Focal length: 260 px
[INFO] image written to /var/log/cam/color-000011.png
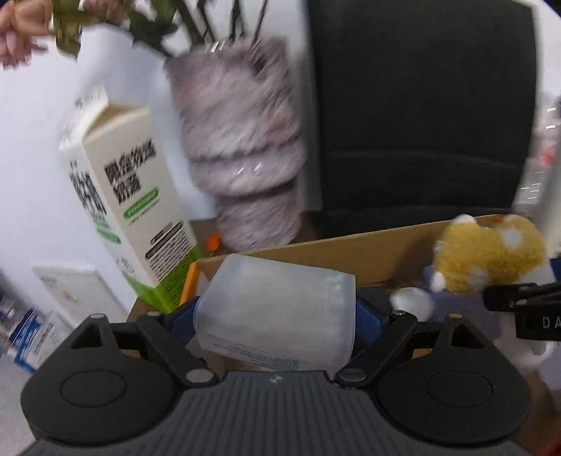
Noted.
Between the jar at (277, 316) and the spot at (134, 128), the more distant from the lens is the spot at (134, 128).
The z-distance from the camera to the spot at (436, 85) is 17.7 cm.
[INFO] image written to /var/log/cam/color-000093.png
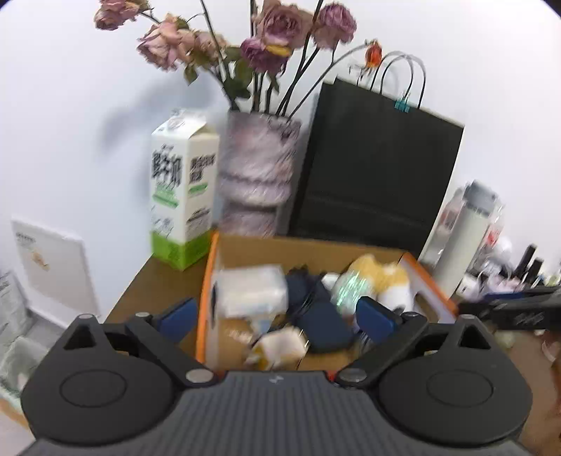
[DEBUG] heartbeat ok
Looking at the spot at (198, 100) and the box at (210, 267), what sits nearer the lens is the box at (210, 267).
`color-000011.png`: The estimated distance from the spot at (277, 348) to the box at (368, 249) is 14.2 cm.
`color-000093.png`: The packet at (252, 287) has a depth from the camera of 31.0 cm.
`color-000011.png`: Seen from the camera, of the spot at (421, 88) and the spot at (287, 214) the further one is the spot at (287, 214).
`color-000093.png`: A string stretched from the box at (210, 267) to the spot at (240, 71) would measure 28.8 cm.
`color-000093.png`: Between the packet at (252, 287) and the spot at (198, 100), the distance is 37.8 cm.
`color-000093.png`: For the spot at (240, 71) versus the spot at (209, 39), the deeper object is the spot at (240, 71).
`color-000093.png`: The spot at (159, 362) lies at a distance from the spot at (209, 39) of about 38.2 cm.
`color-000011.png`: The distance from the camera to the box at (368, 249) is 22.2 cm.
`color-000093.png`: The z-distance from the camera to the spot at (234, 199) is 40.9 cm.
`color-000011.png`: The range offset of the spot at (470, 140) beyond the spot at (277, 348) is 8.8 cm.
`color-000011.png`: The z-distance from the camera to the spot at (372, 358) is 6.6 cm.
